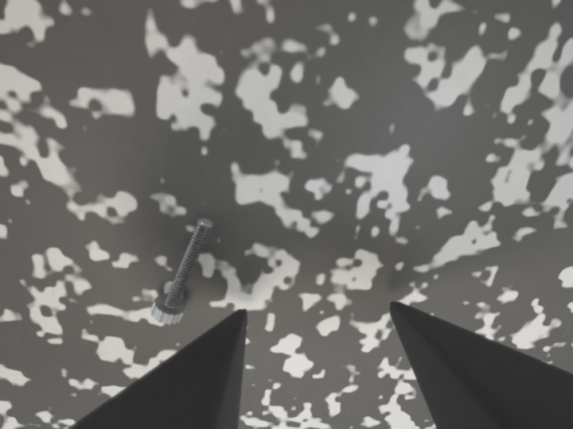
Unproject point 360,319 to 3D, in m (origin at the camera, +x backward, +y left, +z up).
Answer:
(-0.108, -0.025, -0.036)

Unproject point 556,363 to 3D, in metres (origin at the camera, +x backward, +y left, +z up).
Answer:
(-0.122, -0.103, -0.057)

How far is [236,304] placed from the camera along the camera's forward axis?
10.3 centimetres

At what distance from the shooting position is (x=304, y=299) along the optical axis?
10.4 cm

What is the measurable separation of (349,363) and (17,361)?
0.370 ft

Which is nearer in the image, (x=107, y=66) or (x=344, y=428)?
(x=107, y=66)

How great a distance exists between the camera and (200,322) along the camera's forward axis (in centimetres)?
10.5

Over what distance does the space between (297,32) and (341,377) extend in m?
0.11

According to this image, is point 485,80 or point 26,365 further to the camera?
point 26,365

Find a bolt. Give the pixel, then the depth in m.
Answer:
(172,303), 0.094 m

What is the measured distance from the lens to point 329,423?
12.6 centimetres

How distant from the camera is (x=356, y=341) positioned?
0.11 m

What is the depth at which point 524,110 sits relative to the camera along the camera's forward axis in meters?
0.09

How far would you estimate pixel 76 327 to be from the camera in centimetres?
10.3

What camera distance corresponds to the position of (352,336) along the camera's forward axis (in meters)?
0.11

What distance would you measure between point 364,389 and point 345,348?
0.02m

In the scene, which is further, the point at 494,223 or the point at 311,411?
the point at 311,411

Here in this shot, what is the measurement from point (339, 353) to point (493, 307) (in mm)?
55
